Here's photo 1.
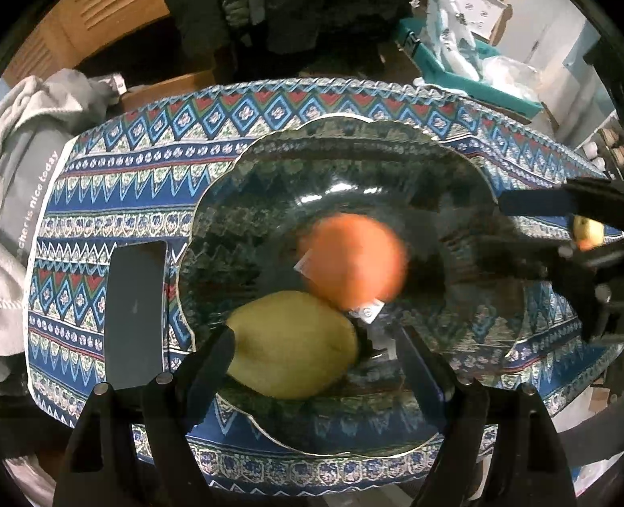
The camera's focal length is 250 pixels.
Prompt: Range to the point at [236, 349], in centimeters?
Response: 11.4 cm.

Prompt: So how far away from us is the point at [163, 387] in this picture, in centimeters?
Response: 6.2 cm.

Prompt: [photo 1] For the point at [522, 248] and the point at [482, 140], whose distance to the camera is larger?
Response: The point at [482, 140].

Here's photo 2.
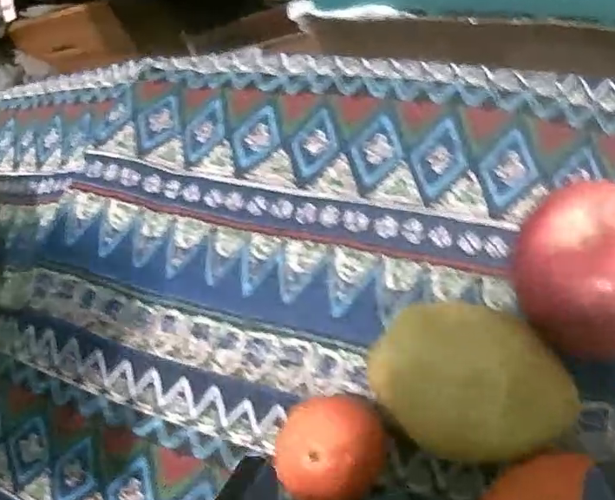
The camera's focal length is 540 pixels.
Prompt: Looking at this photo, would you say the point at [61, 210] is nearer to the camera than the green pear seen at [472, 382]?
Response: No.

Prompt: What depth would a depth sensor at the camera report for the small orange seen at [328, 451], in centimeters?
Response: 18.9 cm.

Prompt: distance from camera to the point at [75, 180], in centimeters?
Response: 31.8 cm.

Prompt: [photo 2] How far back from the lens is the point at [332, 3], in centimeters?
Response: 42.8 cm.

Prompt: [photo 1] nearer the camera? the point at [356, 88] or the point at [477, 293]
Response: The point at [477, 293].

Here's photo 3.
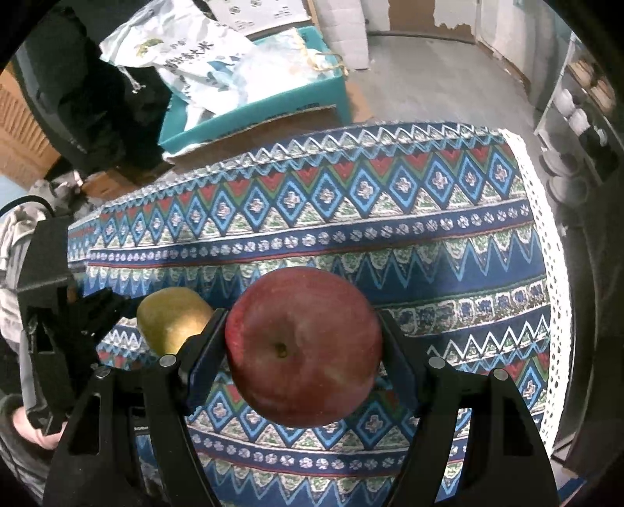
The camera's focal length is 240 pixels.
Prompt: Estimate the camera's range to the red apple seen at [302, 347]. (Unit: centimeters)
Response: 8.1 cm.

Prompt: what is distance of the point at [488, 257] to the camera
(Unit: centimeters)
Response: 16.1 cm.

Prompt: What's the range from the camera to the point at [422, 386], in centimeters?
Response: 6.3 cm.

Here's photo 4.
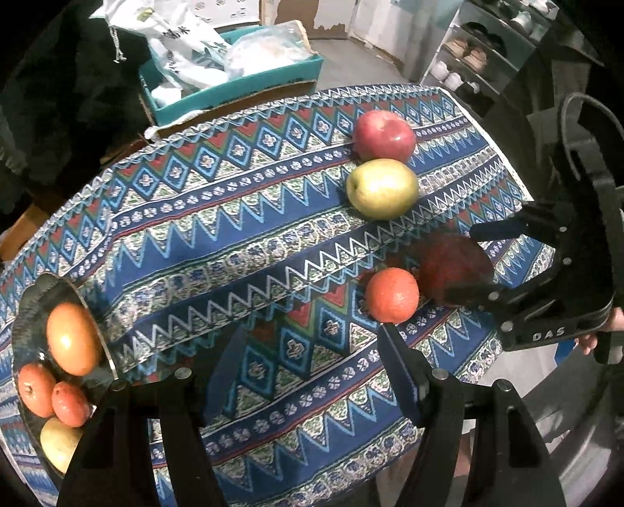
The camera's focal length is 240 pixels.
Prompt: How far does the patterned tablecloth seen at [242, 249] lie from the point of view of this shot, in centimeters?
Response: 20.5 cm.

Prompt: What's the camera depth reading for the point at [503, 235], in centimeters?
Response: 16.2 cm.

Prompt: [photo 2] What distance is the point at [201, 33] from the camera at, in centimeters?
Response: 79.1 cm.

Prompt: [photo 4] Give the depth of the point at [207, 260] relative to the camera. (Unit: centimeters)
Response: 19.1 cm.

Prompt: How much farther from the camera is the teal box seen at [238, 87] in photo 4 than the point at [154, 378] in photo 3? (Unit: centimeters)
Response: 26.1 cm.

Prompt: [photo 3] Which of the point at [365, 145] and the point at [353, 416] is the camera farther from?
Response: The point at [365, 145].

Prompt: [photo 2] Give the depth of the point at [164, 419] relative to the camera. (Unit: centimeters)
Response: 25.5 cm.

